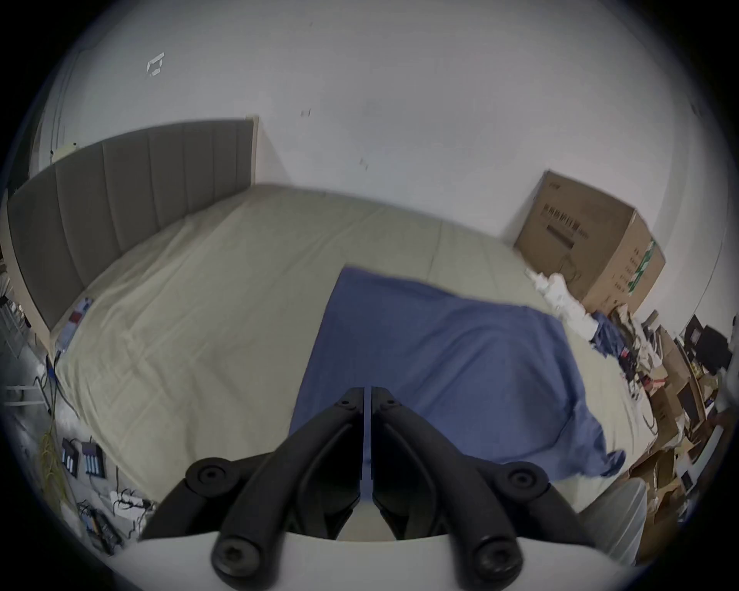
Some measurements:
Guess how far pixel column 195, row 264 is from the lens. Roughly 38.3 centimeters from the viewpoint.
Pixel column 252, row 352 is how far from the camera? Roughly 27.4 centimeters.
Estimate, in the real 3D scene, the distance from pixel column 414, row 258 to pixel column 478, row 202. 69.4 centimeters
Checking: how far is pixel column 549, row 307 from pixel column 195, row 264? approx 102.9 centimeters
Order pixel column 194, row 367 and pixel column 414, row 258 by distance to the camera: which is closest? pixel column 194, row 367
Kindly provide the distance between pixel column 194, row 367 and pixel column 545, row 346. About 67.1 centimeters.
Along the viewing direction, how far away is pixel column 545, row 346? Roughly 39.5 centimeters.
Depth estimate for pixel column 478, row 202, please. Depth: 97.4 centimeters.
